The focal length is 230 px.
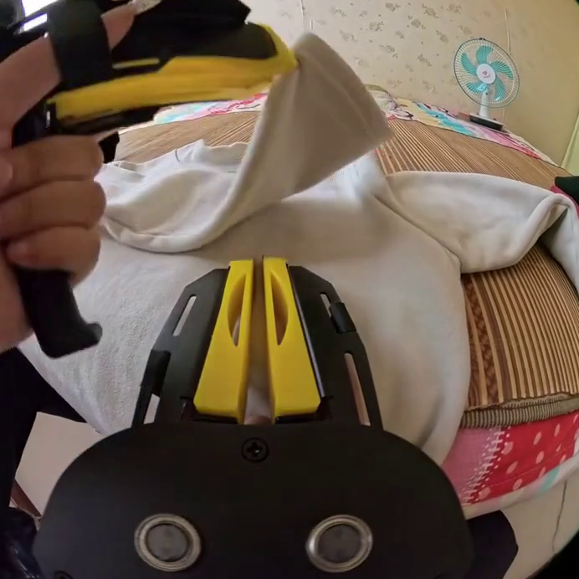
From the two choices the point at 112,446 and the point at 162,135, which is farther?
the point at 162,135

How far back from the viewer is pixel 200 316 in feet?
0.275

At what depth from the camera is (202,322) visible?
8.1 cm

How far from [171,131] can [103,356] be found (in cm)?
81.1

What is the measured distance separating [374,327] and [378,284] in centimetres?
3.3

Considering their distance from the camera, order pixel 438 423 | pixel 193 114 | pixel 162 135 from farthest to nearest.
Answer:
pixel 193 114 → pixel 162 135 → pixel 438 423

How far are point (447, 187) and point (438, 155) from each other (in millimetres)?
222

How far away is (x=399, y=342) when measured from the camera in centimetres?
12.9

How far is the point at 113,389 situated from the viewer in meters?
0.117

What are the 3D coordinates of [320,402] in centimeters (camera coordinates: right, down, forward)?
(1.0, 3.4, 6.7)

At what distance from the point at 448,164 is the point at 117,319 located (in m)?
0.549

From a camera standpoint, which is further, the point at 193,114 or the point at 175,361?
the point at 193,114

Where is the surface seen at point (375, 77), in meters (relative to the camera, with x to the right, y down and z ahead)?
(0.601, -1.290, 1.051)

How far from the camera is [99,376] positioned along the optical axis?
0.391 feet

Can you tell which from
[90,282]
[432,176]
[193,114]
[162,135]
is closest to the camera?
[90,282]

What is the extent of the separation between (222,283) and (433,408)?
0.128 m

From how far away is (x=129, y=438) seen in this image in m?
0.042

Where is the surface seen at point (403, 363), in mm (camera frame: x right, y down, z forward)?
(64, 42, 122)

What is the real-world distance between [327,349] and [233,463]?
0.047 meters

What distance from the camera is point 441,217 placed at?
0.696 feet

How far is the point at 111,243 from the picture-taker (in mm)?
186

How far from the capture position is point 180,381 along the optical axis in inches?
2.49

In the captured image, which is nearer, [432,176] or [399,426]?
[399,426]
